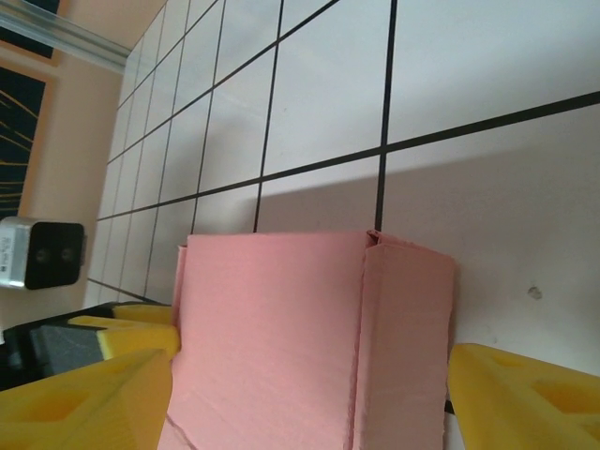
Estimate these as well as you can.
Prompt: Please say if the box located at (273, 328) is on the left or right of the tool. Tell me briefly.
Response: My answer: left.

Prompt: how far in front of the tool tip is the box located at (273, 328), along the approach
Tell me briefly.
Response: The box located at (273, 328): 4.1 cm.

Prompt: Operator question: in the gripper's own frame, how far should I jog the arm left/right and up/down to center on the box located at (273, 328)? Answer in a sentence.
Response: The gripper should go 1.2 cm to the left and 2.5 cm down.

